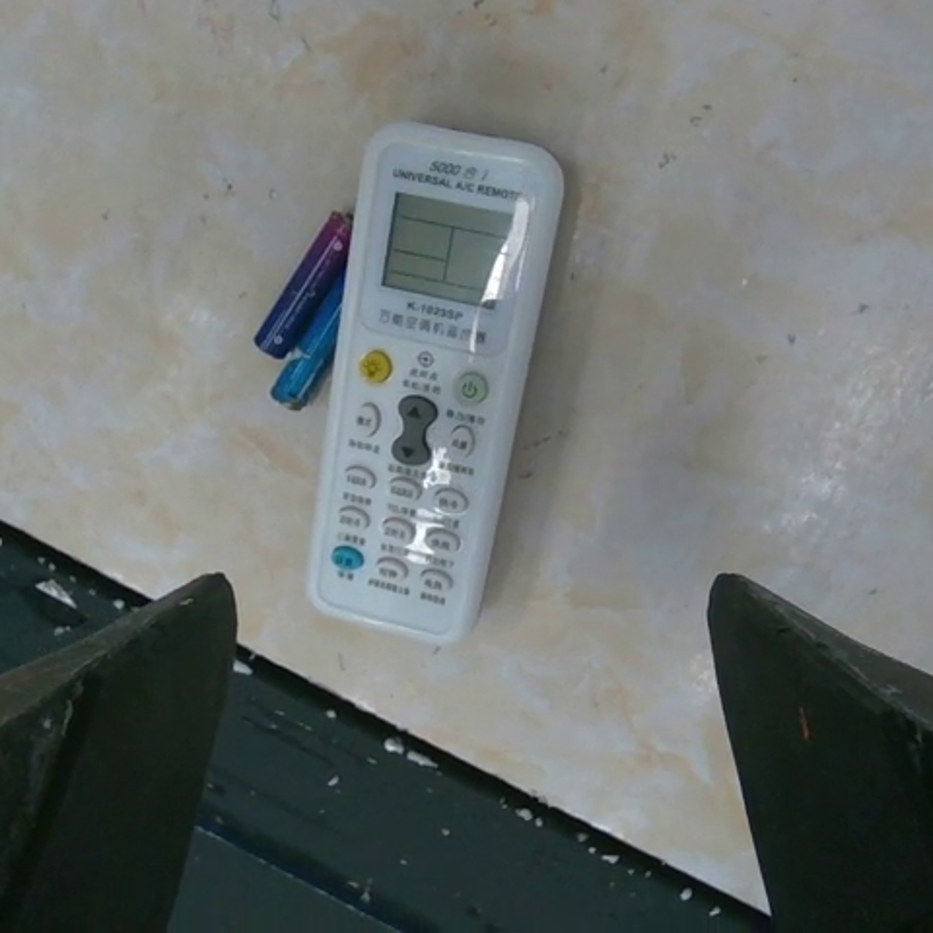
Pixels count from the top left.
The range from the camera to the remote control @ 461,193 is 19.8 cm.
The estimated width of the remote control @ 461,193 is 4.8 cm.
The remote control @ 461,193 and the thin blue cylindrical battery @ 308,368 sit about 6.6 cm from each other.
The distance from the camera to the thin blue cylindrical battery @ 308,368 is 23.1 cm.
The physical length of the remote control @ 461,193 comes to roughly 12.8 cm.
